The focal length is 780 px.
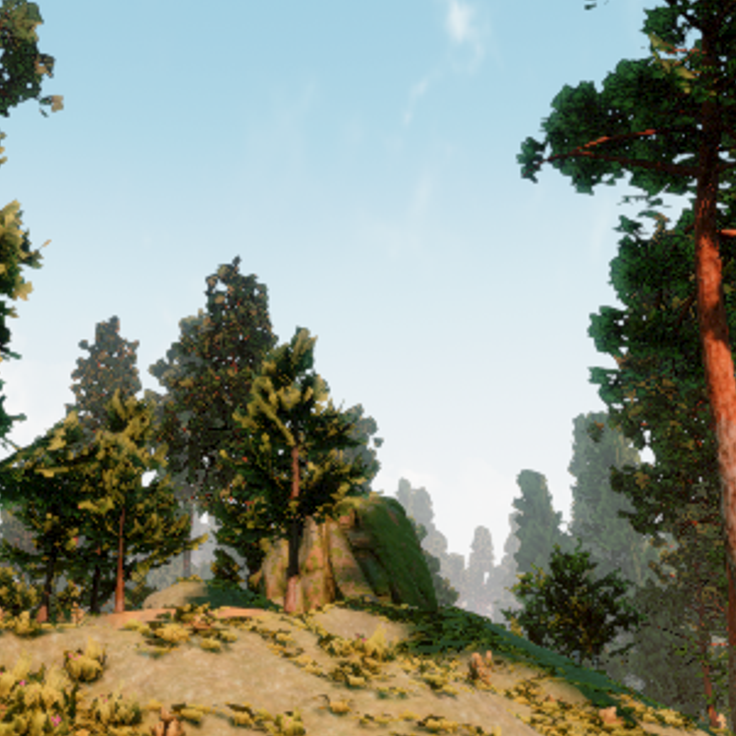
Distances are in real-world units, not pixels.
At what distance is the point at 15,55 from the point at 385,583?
133ft

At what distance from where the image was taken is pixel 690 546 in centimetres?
7958

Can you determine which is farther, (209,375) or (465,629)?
(209,375)

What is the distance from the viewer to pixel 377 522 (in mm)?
25490

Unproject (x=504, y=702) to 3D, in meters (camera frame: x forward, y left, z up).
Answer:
(15.22, -2.41, -6.37)

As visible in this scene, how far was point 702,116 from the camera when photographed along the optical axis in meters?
17.6

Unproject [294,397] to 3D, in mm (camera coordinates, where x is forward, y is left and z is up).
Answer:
(16318, 1663, -656)

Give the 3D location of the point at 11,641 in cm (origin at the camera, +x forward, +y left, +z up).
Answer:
(942, 474, -365)

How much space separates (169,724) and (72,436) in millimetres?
16532

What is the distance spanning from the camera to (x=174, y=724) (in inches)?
326

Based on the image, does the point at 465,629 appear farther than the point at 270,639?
Yes

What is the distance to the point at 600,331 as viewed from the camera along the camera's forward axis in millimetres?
19137

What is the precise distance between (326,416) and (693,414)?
43491 millimetres

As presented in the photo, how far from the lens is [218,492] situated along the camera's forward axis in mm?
43342

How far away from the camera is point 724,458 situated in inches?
608

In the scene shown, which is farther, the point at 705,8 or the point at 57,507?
the point at 57,507

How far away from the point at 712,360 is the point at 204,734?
39.1 ft

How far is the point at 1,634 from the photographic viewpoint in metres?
9.46

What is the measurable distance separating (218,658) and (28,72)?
156 ft

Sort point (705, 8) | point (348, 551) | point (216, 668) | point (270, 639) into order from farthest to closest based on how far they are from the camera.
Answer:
point (348, 551) > point (705, 8) > point (270, 639) > point (216, 668)

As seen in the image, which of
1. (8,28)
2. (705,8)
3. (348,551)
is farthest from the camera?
(8,28)

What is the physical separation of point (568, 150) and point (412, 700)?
14466mm

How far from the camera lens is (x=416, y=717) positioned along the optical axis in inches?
419
